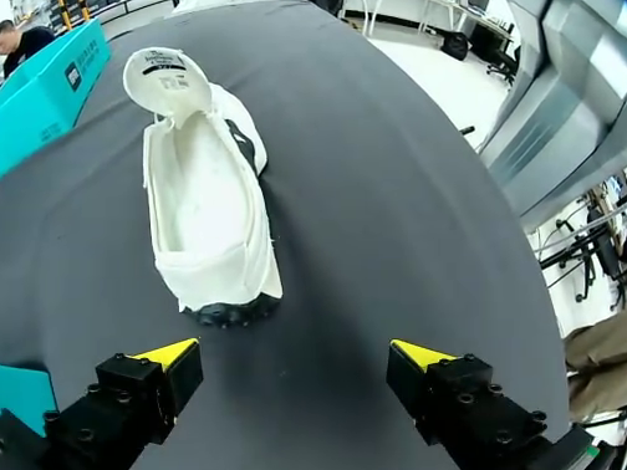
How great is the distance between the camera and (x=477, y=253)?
276 mm

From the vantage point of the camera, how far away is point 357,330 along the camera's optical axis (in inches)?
8.73

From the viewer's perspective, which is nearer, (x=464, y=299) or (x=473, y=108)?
(x=464, y=299)

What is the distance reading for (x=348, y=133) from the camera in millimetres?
329

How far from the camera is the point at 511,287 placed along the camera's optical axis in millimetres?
264

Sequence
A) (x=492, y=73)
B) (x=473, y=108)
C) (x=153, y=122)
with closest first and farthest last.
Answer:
(x=153, y=122), (x=473, y=108), (x=492, y=73)

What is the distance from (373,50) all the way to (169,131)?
1.697 feet

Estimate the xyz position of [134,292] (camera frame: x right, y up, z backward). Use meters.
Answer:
(-0.171, -0.055, -0.206)

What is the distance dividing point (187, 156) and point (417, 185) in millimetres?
258

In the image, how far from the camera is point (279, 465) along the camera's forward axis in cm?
15.9

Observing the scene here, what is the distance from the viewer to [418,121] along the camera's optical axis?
37.0cm

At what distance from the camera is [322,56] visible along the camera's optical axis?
0.431m

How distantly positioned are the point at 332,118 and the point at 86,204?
1.140 ft

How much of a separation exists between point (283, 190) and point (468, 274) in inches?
9.03

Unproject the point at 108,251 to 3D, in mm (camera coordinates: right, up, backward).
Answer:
(-217, -16, -218)

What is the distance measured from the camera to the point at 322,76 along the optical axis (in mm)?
391

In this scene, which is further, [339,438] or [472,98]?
[472,98]
